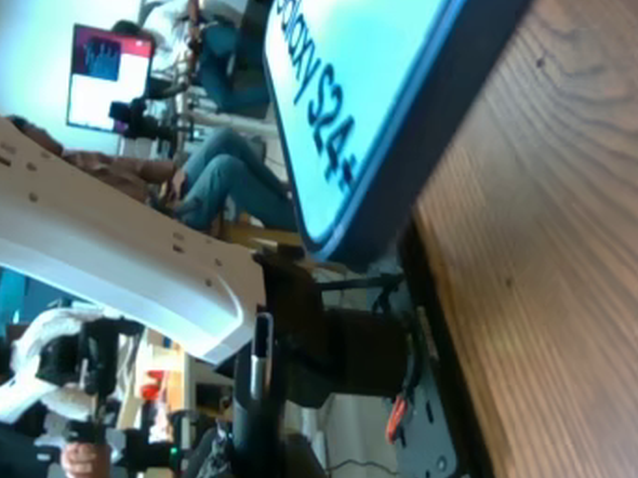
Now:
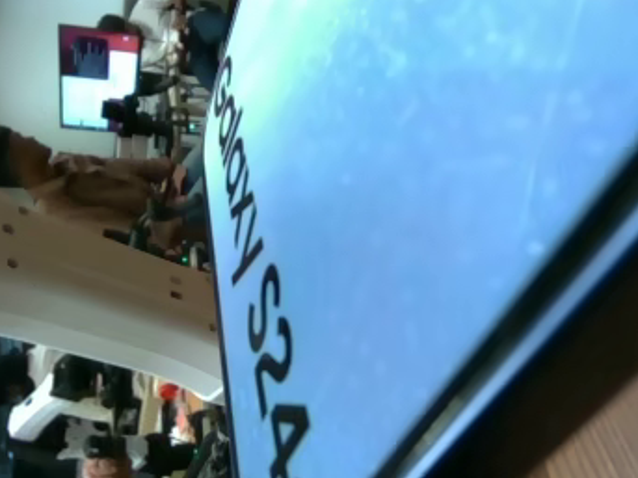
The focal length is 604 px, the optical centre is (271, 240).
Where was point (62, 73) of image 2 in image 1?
[73, 71]
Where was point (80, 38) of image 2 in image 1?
[95, 38]
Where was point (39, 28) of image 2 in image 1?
[54, 28]
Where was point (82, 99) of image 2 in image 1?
[90, 100]
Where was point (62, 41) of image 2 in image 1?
[76, 41]
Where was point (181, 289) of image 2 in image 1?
[183, 244]
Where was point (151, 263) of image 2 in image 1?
[157, 218]
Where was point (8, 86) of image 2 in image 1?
[18, 81]
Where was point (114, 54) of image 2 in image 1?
[126, 57]
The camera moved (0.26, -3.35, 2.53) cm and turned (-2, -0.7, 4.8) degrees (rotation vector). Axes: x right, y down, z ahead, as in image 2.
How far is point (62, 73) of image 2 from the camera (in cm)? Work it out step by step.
Match in image 1: (73, 71)
Lens distortion: small
Corrected for the turn = (73, 71) rotated by (2, 0.7, -4.8) degrees = (65, 66)
Shift in y = 66 − 73 = -7 px, too small to triangulate
Depth by eye ≈ 265.6 cm
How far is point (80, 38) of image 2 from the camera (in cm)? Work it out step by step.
Match in image 1: (95, 38)
Lens distortion: small
Corrected for the turn = (95, 38) rotated by (2, 0.7, -4.8) degrees = (84, 30)
Shift in y = 30 − 38 = -8 px, too small to triangulate
Depth by eye ≈ 263.9 cm
